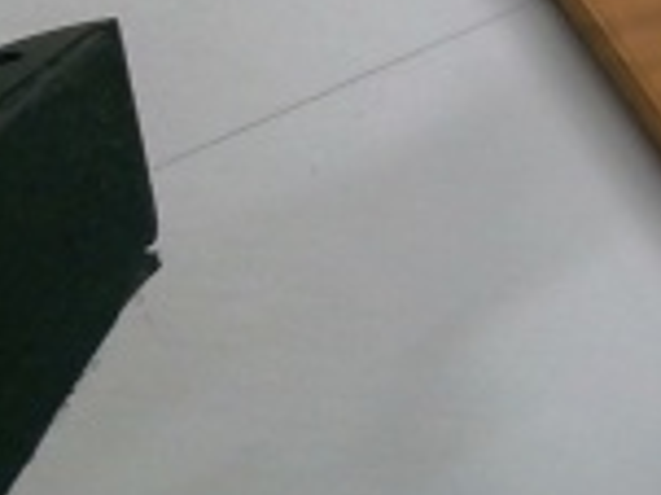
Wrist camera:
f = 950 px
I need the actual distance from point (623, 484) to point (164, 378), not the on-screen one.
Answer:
Approximately 84 mm.
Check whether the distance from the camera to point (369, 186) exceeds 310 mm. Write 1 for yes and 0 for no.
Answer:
0
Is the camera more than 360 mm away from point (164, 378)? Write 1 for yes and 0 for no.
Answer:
0
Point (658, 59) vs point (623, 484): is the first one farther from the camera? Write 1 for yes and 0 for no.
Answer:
1
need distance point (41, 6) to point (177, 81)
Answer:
~29 mm
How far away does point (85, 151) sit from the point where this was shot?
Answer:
86 mm.
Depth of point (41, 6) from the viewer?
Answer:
About 194 mm from the camera.
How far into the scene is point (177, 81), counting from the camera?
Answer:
Looks like 192 mm.
